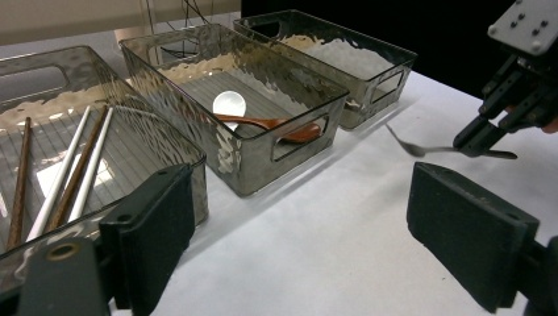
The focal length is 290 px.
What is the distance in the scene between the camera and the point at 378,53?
0.468 m

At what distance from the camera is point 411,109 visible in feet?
1.491

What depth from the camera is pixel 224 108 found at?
37.1 cm

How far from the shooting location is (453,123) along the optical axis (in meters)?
0.439

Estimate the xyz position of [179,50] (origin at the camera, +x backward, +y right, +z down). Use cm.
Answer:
(-42.8, -14.9, -16.2)

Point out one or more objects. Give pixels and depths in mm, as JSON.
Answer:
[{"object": "chopsticks", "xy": [78, 171], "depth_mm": 281}]

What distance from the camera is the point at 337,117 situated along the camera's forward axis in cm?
33.0

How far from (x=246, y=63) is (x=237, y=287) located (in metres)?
0.328

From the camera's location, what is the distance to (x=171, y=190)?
0.079 m

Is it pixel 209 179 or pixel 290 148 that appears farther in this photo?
pixel 290 148

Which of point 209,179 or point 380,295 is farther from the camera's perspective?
point 209,179

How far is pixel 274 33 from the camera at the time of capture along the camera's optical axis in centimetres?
56.3

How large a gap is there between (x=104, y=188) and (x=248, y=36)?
0.326 m

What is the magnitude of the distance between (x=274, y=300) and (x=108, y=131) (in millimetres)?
274

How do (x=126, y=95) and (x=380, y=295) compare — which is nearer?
(x=380, y=295)

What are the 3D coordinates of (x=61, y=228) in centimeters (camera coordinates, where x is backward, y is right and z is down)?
(-16.3, -12.5, 4.0)

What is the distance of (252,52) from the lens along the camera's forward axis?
0.416 m

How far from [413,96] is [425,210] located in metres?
0.461
